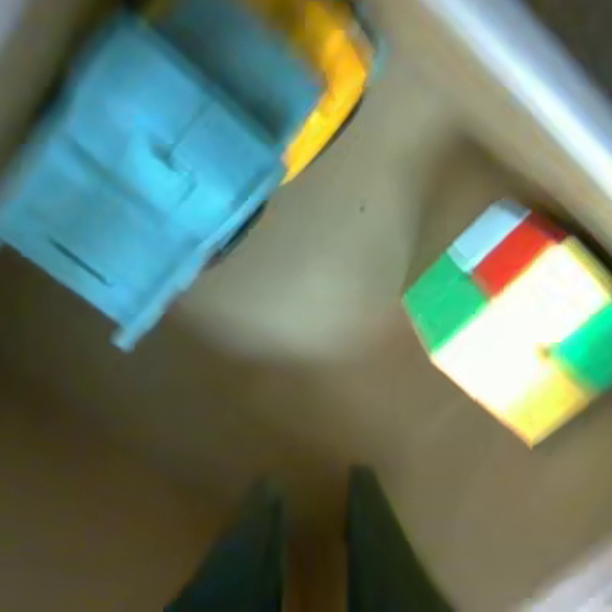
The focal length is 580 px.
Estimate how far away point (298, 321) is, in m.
0.21
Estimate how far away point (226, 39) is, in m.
0.11
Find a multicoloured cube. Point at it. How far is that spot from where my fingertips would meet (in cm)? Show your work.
Where the fingertips would meet: at (298, 501), depth: about 9.5 cm
Multicoloured cube: at (536, 330), depth: about 16.3 cm
Forward = object depth - fingertip depth = 16.3 - 9.5 = 6.8 cm
Right of the fingertips: about 6.7 cm
Down from the fingertips: about -2.3 cm
Total distance = sqrt(forward^2 + right^2 + down^2) = sqrt(6.8^2 + 6.7^2 + (-2.3)^2) = 9.8 cm
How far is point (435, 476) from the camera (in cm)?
21.9
